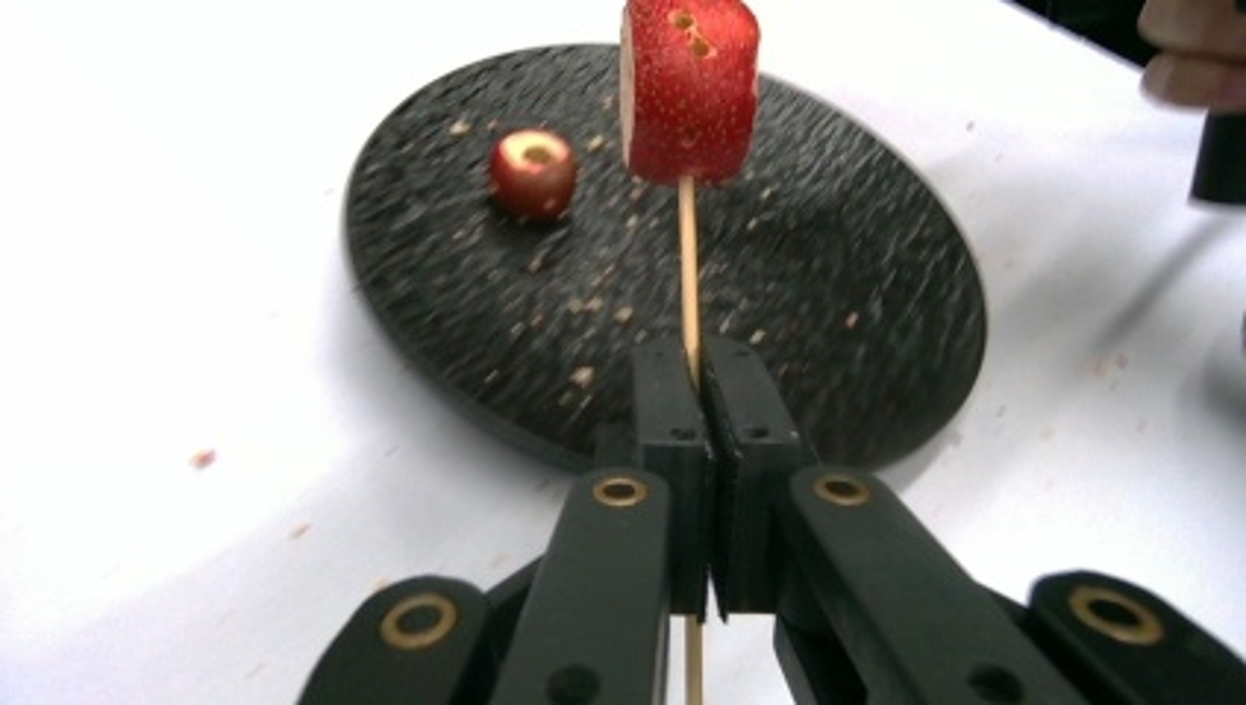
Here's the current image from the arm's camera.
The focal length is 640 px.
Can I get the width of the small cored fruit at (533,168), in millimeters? Approximately 26 millimeters
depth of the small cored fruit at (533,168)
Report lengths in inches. Approximately 8.0 inches
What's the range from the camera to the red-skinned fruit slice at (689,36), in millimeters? Approximately 78 millimeters
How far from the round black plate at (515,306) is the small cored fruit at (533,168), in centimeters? Approximately 4.8 centimeters
